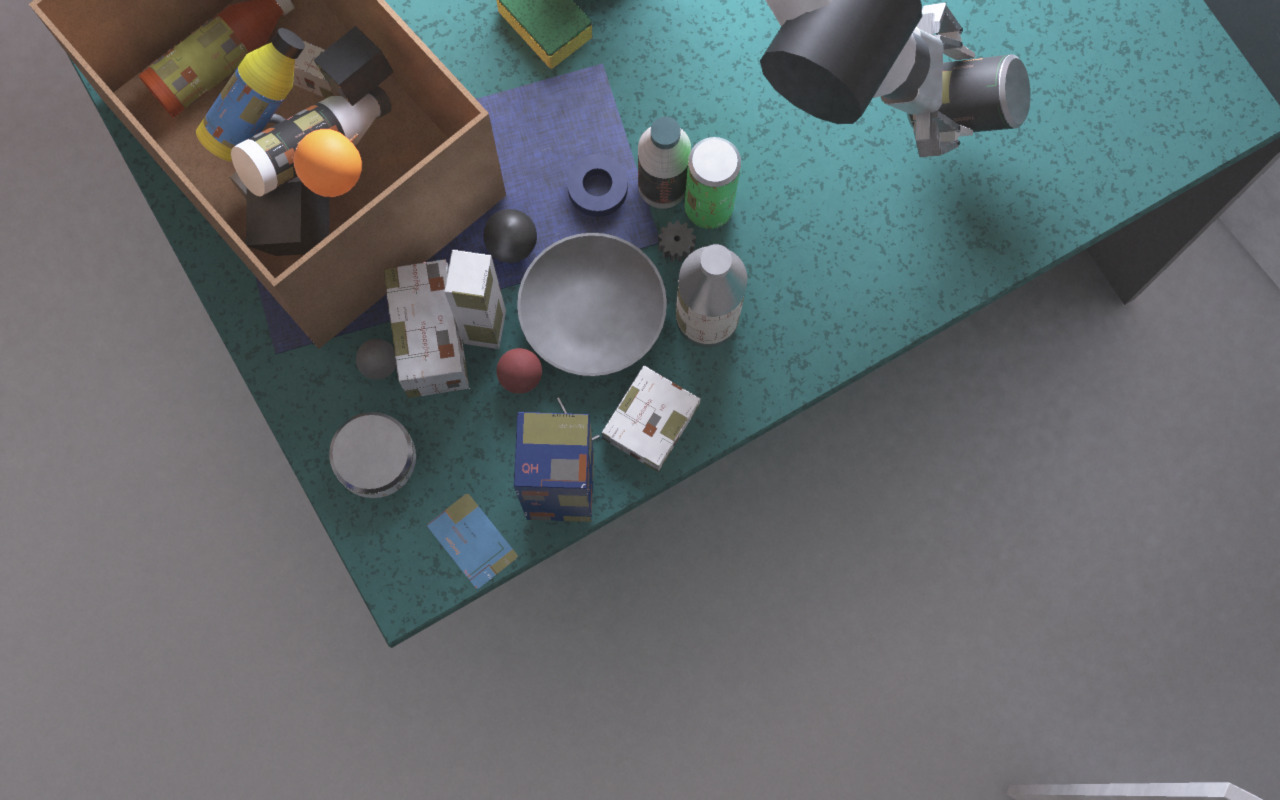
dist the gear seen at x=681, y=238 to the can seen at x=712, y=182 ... 0.12 meters
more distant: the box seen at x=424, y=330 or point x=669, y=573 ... point x=669, y=573
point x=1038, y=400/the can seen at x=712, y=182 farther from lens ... point x=1038, y=400
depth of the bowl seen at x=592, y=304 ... 1.73 meters
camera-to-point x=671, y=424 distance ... 1.68 meters
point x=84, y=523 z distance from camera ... 2.34 meters
